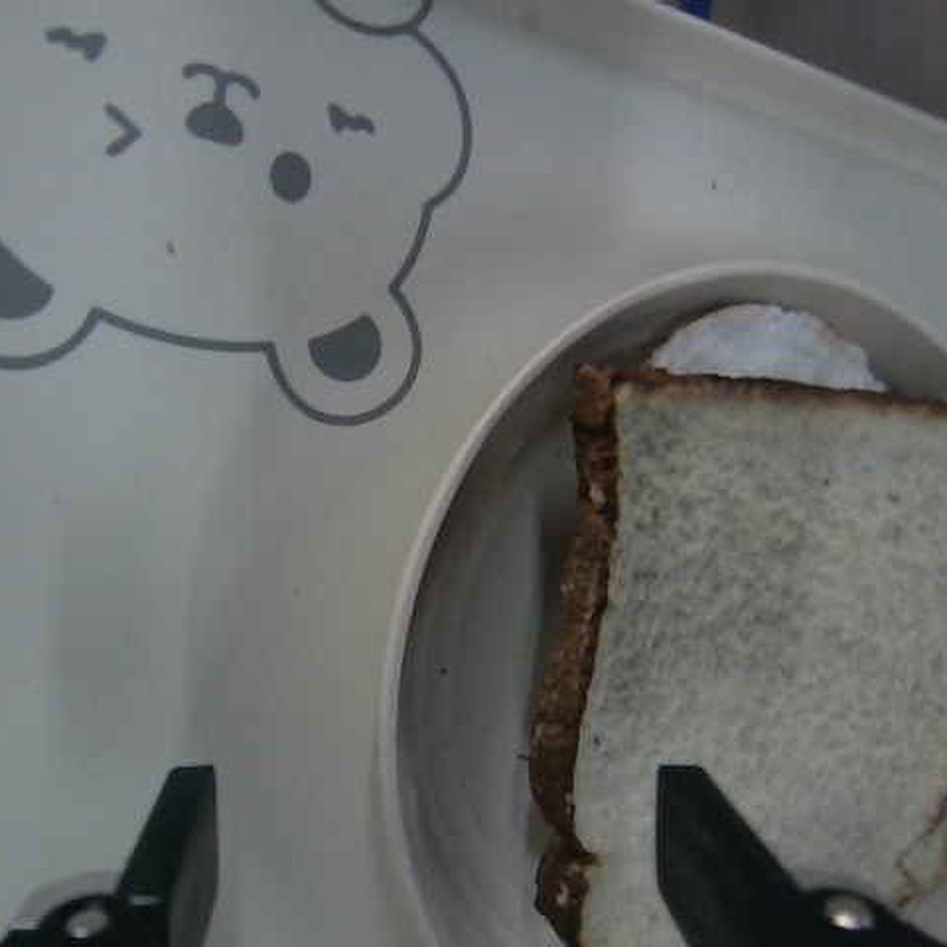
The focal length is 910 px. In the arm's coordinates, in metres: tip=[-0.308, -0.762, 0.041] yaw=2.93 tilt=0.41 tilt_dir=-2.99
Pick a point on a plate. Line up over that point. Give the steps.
Plate: at (476, 626)
Where the gripper would land: (345, 747)
Offset right in the image ≈ 0.032 m
Offset up in the image ≈ 0.024 m
Image right, in the arm's axes = (cos(yaw), sin(yaw)) = (cos(2.93), sin(2.93)) = (-0.978, 0.210)
Image up, in the arm's axes = (-sin(yaw), cos(yaw)) = (-0.210, -0.978)
Move = offset right × image right + offset up × image up = 0.032 × (-0.978, 0.210) + 0.024 × (-0.210, -0.978) = (-0.036, -0.017) m
Target = tip + move = (-0.308, -0.762) + (-0.036, -0.017) = (-0.344, -0.779) m
Length of the move = √((-0.036)² + (-0.017)²) = 0.040 m
Already lined up (within 0.02 m)? 0.040 ≥ 0.02, so no
